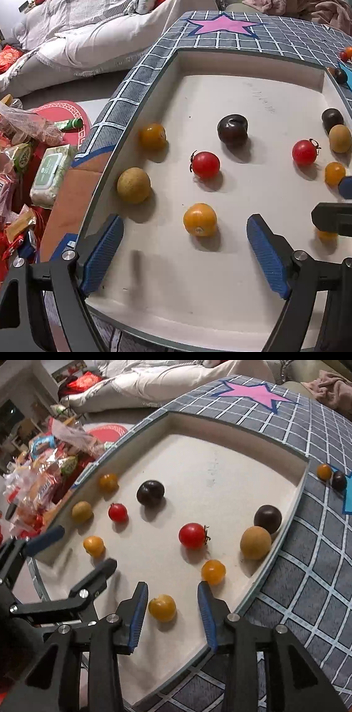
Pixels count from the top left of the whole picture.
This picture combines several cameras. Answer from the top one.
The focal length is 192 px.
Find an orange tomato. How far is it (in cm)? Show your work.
Pixel: (200, 220)
Edges: (182, 221), (217, 220)
Size in pixels = sqrt((217 - 182)^2 + (221 - 220)^2) = 35 px
Physical size ≈ 2.2 cm
Depth = focal length * physical size / size in pixels = 192 * 2.2 / 35 = 12.1 cm
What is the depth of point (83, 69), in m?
1.068
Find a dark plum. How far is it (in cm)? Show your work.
Pixel: (233, 131)
Edges: (217, 131), (247, 131)
Size in pixels = 247 - 217 = 30 px
Physical size ≈ 2.5 cm
Depth = focal length * physical size / size in pixels = 192 * 2.5 / 30 = 16.0 cm
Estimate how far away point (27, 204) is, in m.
0.331
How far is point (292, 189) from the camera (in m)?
0.135
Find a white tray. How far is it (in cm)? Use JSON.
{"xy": [245, 67], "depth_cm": 22.1}
